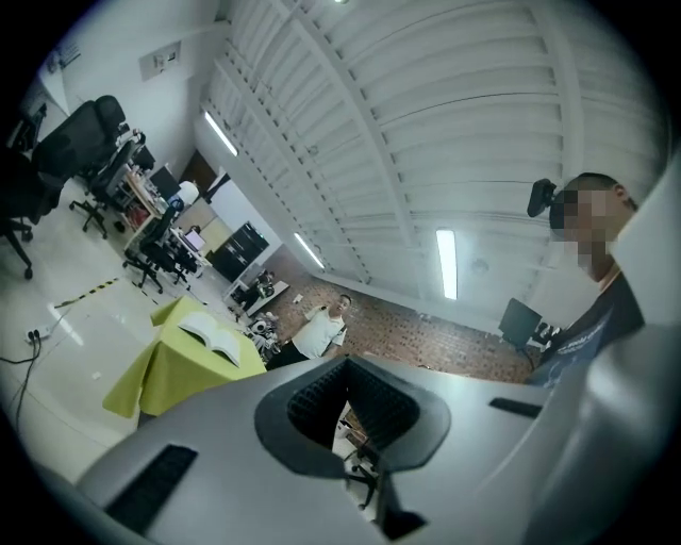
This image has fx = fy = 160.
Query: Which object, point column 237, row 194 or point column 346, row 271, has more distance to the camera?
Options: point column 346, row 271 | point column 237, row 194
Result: point column 237, row 194
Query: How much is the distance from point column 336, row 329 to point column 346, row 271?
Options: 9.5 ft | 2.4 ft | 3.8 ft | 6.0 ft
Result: 9.5 ft
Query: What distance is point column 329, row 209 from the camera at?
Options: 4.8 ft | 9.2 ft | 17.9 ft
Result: 9.2 ft
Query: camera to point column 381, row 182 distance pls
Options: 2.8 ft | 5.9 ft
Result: 5.9 ft
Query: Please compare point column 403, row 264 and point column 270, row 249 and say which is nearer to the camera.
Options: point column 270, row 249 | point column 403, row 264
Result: point column 403, row 264
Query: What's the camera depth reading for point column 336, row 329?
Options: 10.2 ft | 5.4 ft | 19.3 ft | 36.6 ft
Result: 5.4 ft
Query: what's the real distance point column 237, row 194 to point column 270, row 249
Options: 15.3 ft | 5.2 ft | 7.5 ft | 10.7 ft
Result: 10.7 ft
